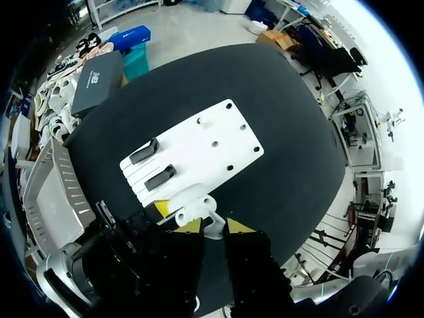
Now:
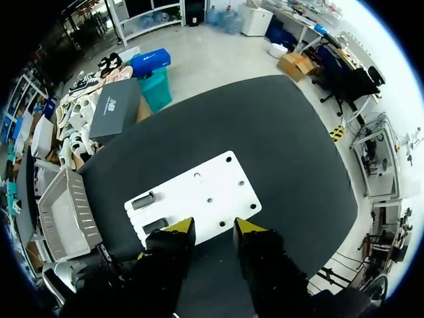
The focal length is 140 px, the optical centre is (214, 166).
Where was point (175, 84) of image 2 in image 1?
[155, 59]
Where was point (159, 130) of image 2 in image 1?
[156, 84]
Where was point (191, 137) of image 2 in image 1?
[189, 88]
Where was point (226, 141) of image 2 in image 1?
[224, 92]
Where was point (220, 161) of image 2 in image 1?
[220, 108]
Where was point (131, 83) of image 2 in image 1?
[114, 54]
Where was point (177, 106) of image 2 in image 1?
[171, 64]
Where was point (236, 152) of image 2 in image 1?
[235, 101]
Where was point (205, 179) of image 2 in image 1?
[207, 125]
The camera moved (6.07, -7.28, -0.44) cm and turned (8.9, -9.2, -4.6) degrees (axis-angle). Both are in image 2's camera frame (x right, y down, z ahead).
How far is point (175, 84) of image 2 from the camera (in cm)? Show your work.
Match in image 1: (155, 59)
Lens distortion: too large to triangulate
Estimated depth ≈ 125.1 cm
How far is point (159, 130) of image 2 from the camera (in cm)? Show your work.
Match in image 1: (156, 84)
Lens distortion: too large to triangulate
Estimated depth ≈ 33.5 cm
